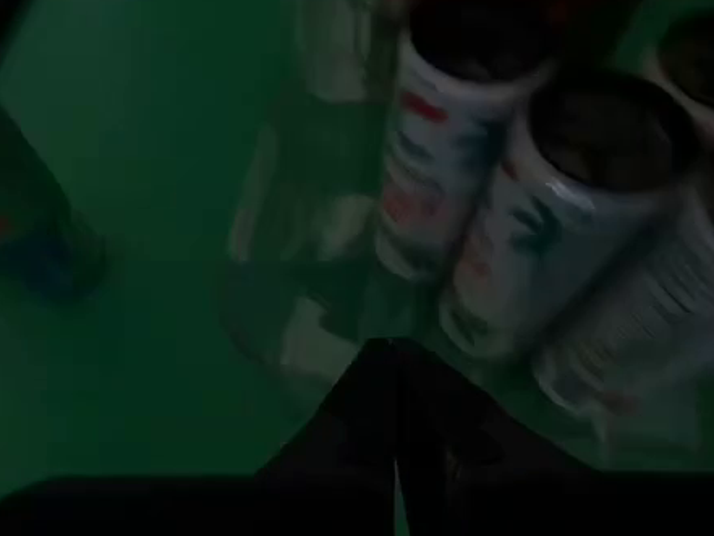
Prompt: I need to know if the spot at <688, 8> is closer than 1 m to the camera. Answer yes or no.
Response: Yes

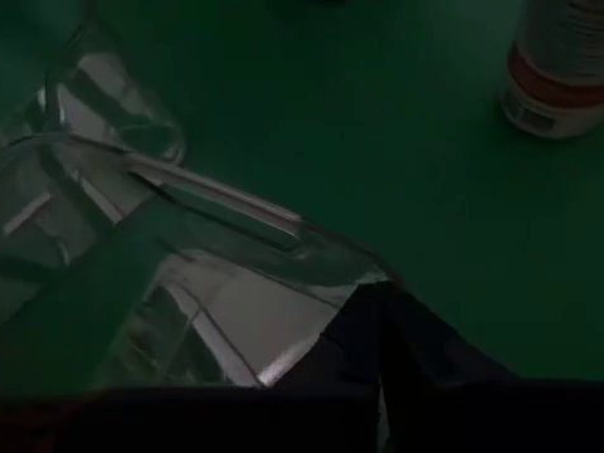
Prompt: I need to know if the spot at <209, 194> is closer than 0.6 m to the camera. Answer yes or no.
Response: Yes

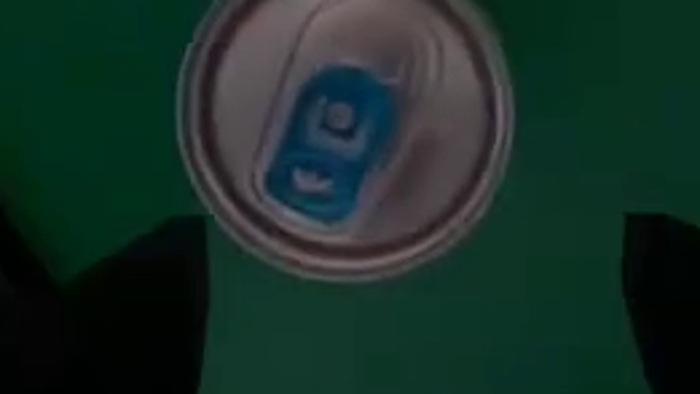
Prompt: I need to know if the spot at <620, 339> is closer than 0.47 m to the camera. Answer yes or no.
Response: Yes

